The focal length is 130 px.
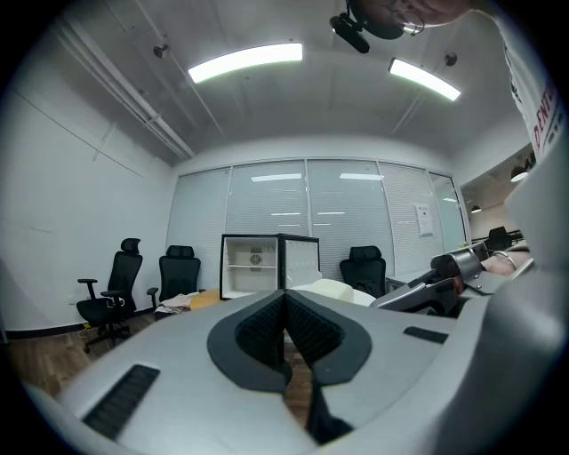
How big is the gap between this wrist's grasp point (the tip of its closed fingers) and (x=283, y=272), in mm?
705

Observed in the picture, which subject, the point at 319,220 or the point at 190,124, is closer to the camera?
the point at 319,220

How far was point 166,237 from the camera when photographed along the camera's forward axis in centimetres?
168.0

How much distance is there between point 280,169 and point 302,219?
0.766m

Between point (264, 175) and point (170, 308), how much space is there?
6.241 feet

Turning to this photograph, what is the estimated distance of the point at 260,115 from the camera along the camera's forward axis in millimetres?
2025

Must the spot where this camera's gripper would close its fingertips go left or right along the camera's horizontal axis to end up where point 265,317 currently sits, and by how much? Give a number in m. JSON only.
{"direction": "left", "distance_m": 0.020}

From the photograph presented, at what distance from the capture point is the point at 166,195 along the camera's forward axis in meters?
1.774

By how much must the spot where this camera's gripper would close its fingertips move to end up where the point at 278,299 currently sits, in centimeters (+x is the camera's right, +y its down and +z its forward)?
(-1.2, 0.3, -1.5)

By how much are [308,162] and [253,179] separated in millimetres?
797

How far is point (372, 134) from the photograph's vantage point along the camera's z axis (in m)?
1.767

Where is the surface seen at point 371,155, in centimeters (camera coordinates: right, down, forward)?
(132.9, -108.0, 169.0)

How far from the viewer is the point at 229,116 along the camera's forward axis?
1953mm

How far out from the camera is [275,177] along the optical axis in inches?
67.84

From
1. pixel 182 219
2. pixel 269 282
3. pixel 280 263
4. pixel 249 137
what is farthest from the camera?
pixel 249 137

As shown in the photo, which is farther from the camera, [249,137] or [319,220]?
[249,137]

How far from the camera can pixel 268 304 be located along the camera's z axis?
85mm

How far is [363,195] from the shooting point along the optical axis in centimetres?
156.9

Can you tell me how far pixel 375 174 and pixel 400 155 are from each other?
30.12 inches

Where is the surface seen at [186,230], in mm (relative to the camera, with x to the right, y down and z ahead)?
(-1394, 69, 1670)

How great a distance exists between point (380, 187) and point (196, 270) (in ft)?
8.632

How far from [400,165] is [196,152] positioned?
347.3cm

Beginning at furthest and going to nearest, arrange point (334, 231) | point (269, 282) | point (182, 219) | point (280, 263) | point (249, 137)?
point (249, 137) > point (182, 219) > point (334, 231) > point (269, 282) > point (280, 263)

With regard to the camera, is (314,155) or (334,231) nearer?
(334,231)

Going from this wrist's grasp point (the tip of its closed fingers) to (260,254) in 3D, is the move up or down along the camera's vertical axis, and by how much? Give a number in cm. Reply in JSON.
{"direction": "down", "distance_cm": 17.5}

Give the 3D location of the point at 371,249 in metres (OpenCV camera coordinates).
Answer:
(0.923, 0.249, 1.261)

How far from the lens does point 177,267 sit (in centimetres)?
131.0
